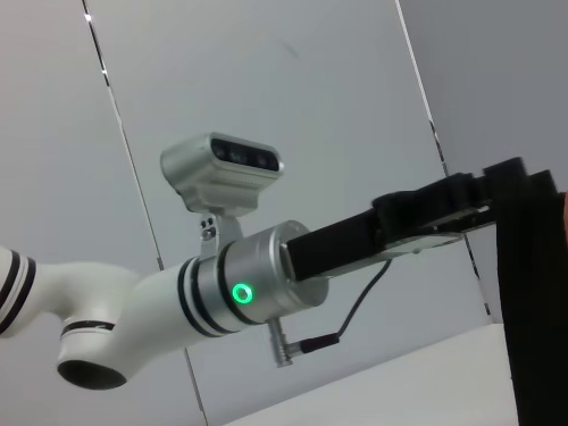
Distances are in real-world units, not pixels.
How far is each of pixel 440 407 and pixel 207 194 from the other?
366mm

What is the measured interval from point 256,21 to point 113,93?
0.688ft

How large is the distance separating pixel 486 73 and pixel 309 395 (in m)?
0.45

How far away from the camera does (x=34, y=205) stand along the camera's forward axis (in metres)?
0.81

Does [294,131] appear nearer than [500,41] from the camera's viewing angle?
No

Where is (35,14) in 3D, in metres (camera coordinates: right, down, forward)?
(-0.296, -0.237, 0.823)

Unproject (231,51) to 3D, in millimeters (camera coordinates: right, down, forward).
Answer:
(-68, -209, 887)

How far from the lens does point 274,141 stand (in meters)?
0.90

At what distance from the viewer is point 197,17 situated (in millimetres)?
877

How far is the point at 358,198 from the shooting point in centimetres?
92.5

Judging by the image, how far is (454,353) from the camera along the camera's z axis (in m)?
0.86

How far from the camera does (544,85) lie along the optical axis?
0.75 m

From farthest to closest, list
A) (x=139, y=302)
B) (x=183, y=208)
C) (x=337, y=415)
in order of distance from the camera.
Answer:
(x=183, y=208) → (x=337, y=415) → (x=139, y=302)

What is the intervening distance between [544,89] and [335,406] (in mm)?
419

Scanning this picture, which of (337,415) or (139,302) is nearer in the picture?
(139,302)

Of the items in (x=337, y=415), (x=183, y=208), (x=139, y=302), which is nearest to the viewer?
(x=139, y=302)

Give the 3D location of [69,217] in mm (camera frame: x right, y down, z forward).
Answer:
(-253, 5, 816)

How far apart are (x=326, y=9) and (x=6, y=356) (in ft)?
1.93

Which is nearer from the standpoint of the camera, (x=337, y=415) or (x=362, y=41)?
(x=337, y=415)

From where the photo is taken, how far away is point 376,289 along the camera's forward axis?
92.5 centimetres

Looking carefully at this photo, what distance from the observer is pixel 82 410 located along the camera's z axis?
79.7 centimetres

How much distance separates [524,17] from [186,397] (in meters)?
0.58

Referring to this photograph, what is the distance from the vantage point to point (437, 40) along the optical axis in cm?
89.6
